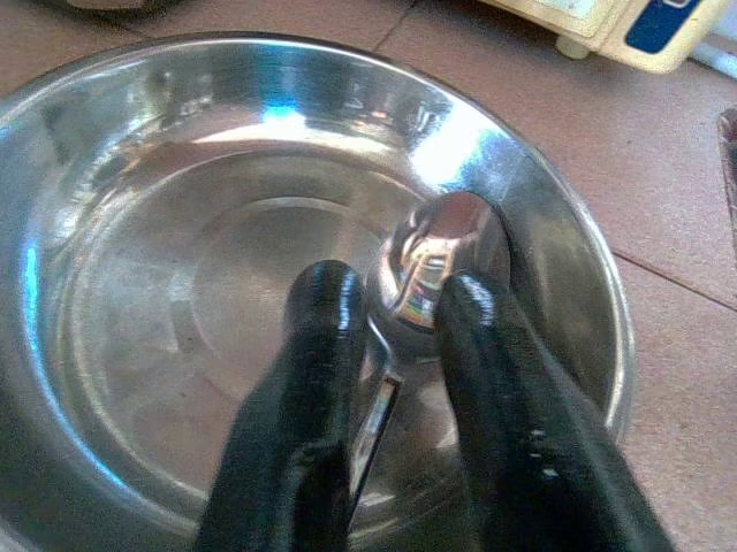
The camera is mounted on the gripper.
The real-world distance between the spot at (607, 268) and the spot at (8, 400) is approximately 157 millimetres.
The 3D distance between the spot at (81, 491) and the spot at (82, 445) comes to 11 millimetres.
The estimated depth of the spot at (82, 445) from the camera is 107 millimetres.
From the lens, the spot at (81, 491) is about 100 millimetres away.
